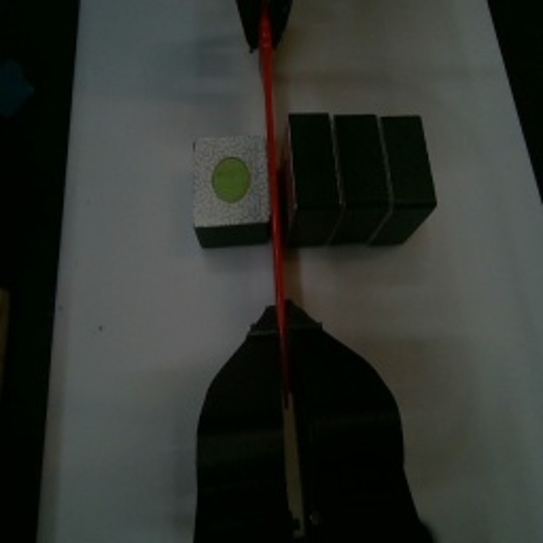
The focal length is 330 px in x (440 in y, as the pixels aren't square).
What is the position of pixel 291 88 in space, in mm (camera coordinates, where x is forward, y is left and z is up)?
(184, -10, 78)

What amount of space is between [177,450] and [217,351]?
0.036 metres

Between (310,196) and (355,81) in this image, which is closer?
(310,196)

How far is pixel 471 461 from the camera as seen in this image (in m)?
0.145

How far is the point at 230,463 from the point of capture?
73 mm

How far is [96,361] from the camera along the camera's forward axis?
14.9 centimetres

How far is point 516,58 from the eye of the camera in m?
0.193

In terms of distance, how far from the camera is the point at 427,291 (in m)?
0.163

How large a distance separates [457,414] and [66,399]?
0.581 ft

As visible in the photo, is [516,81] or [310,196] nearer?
[310,196]

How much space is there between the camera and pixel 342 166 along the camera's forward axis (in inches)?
5.17

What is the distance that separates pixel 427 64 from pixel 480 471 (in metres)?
0.168

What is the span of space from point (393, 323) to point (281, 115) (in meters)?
0.101

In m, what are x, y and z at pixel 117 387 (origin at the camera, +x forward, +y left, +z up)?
(0.147, 0.070, -0.039)

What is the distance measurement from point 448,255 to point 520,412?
6.3 cm

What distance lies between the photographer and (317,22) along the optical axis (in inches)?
7.72

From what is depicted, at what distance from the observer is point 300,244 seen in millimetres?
154

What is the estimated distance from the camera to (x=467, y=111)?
7.40 inches

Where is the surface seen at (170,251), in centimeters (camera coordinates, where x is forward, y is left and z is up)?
(16.0, 5.0, 0.8)

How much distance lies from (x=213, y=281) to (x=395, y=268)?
9.1 cm
